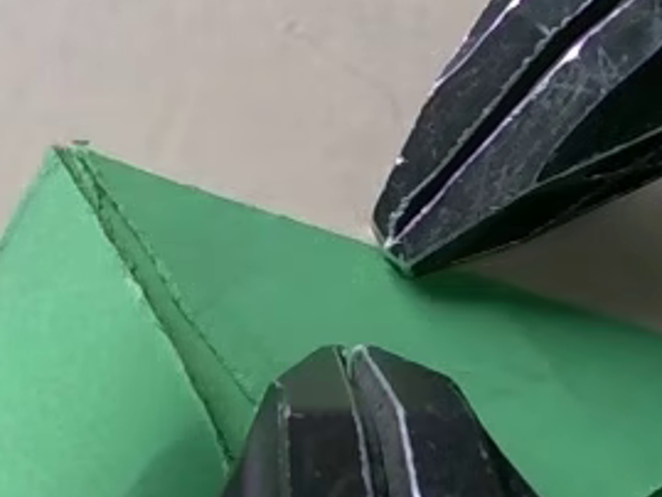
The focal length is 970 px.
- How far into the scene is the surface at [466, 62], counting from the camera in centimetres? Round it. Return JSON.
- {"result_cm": 12}
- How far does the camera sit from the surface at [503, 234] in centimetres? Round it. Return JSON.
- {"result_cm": 12}
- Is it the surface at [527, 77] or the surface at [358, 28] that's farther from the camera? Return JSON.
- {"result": "surface at [358, 28]"}
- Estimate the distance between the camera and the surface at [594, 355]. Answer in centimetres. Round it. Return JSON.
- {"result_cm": 12}
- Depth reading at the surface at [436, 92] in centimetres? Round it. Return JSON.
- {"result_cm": 12}
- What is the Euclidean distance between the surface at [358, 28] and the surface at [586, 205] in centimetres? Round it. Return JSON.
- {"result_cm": 5}
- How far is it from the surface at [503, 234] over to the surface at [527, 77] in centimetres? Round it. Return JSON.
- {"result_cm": 2}
